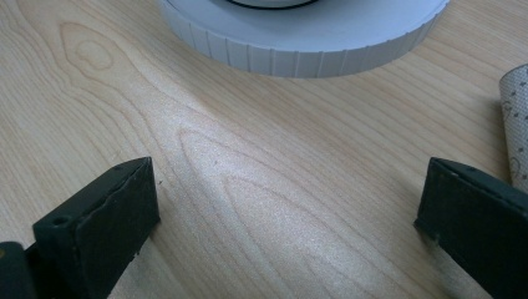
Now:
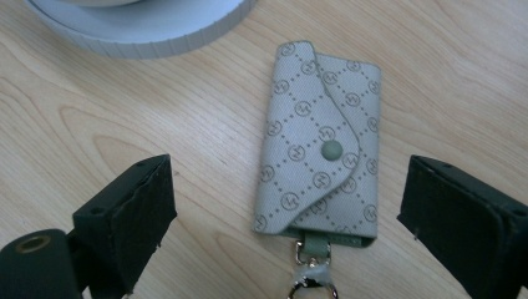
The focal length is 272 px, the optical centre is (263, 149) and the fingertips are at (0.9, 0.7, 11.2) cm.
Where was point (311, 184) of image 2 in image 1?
out of view
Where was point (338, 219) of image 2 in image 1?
out of view
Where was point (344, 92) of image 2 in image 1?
out of view
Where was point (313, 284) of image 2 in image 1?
out of view
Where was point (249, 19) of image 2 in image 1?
[432, 40]
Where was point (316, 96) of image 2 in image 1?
out of view
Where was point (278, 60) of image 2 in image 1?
[519, 88]
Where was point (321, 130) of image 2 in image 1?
out of view
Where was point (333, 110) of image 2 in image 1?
out of view
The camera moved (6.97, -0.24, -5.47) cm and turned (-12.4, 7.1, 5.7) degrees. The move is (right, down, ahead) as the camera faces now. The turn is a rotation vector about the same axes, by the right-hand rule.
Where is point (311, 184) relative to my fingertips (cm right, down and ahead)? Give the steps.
Same point in image 1: out of view, so can't triangulate
Estimated depth: about 12.9 cm
Right of the camera = (x - centre x) * depth / focal length = (311 - 263) * 12.9 / 272 = 2.3 cm
Down from the camera = (y - centre y) * depth / focal length = (184 - 149) * 12.9 / 272 = 1.7 cm
Offset = (right, down, depth) - fingertips = (2.3, 1.7, 12.9) - (0.9, 0.7, 11.2) = (1.4, 1.0, 1.7) cm
Between the fingers? maybe
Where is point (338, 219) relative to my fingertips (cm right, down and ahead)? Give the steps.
Same point in image 1: out of view, so can't triangulate
Estimated depth: about 13.1 cm
Right of the camera = (x - centre x) * depth / focal length = (338 - 263) * 13.1 / 272 = 3.6 cm
Down from the camera = (y - centre y) * depth / focal length = (219 - 149) * 13.1 / 272 = 3.4 cm
Offset = (right, down, depth) - fingertips = (3.6, 3.4, 13.1) - (0.9, 0.7, 11.2) = (2.7, 2.7, 1.9) cm
Between the fingers? no
